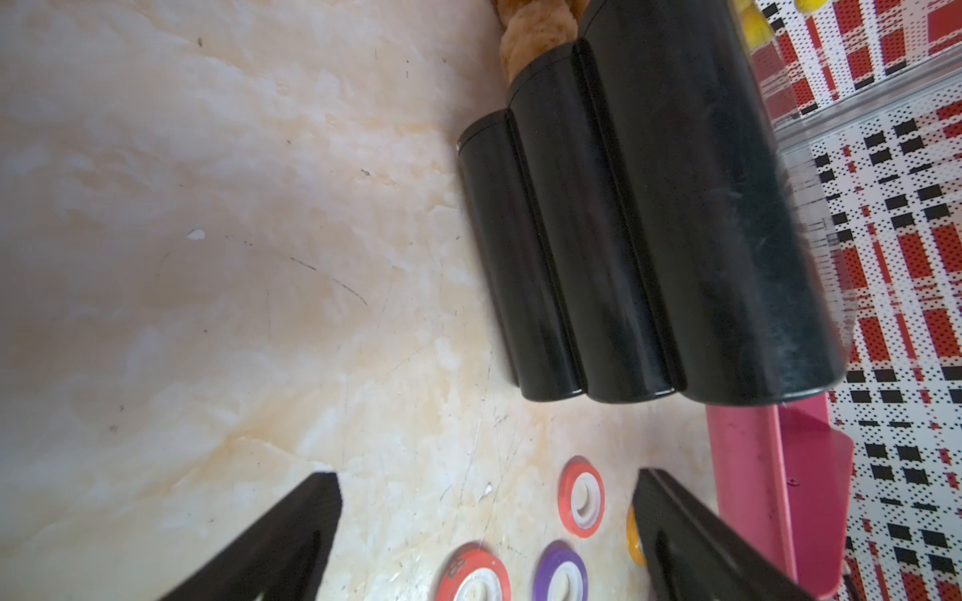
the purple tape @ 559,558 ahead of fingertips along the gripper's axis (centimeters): 8.3
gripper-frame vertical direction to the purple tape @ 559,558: down
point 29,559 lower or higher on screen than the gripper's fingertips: lower
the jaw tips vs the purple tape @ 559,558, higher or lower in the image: higher
